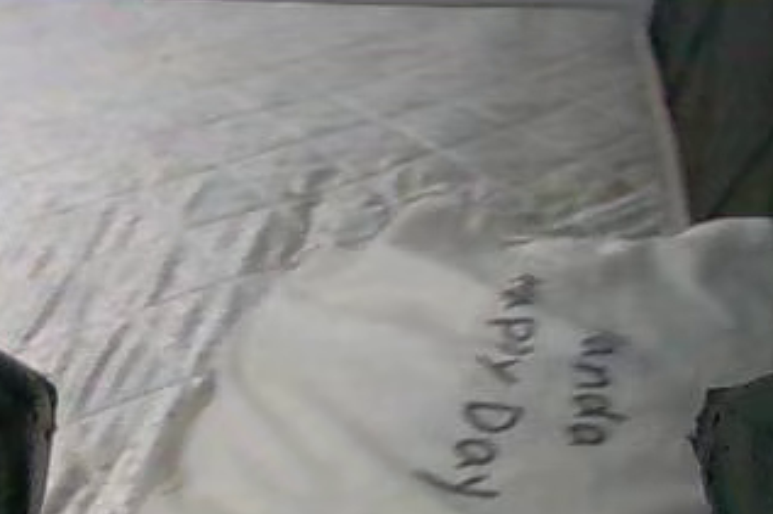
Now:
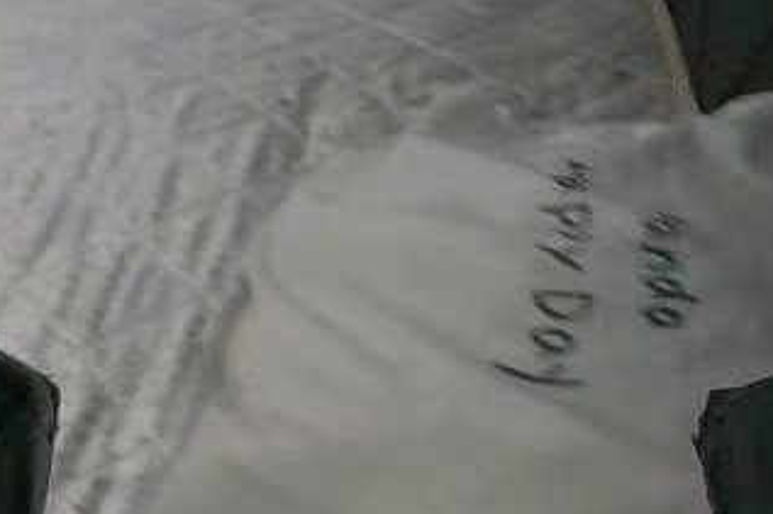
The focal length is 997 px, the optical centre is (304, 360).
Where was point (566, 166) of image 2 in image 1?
[519, 281]
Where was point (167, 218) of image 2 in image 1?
[163, 301]
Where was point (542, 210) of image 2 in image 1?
[488, 323]
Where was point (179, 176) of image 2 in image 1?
[180, 261]
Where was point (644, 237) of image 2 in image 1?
[583, 354]
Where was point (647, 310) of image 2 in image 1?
[572, 427]
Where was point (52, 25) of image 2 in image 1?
[80, 109]
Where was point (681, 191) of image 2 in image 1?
[629, 310]
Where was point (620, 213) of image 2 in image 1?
[563, 329]
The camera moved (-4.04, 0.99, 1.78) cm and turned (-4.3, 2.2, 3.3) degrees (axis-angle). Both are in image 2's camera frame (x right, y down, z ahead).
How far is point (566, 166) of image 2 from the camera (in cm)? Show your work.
Match in image 1: (519, 281)
Lens distortion: small
With the camera's turn undone = (519, 281) rotated by (4.3, -2.2, -3.3) degrees = (474, 195)
Disparity in x = 474 - 566 = -92 px
Pixels from centre = 474 - 304 = 170 px
Depth = (focal length × move right - pixels from centre × move ahead) / disparity = (997 × (-4.04) - 170 × 1.78) / (-92) = (-4027.88 - 302.6) / (-92) = -4330.48 / (-92) = 47.1 cm
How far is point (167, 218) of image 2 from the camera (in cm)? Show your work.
Match in image 1: (163, 301)
Lens distortion: small
With the camera's turn undone = (163, 301) rotated by (4.3, -2.2, -3.3) degrees = (117, 234)
Disparity in x = 117 - 167 = -50 px
Pixels from centre = 117 - 304 = -187 px
Depth = (focal length × move right - pixels from centre × move ahead) / disparity = (997 × (-4.04) - (-187) × 1.78) / (-50) = (-4027.88 - (-332.86)) / (-50) = -3695.02 / (-50) = 73.9 cm
